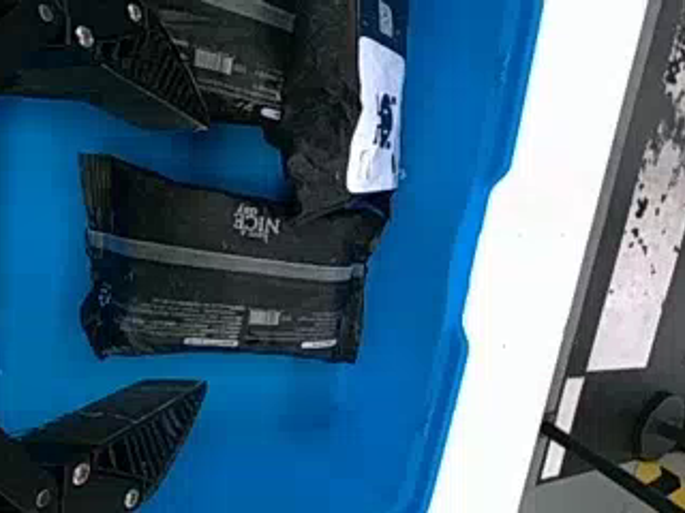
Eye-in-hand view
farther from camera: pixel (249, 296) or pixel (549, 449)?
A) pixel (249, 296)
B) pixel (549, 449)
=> B)
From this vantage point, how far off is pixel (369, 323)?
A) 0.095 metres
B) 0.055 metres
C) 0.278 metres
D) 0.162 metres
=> C)
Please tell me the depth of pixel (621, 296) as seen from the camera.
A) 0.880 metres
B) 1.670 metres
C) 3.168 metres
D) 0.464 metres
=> B)
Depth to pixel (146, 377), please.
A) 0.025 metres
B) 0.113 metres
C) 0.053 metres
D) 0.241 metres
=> D)
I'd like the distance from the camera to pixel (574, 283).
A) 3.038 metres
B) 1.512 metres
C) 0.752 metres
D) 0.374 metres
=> D)
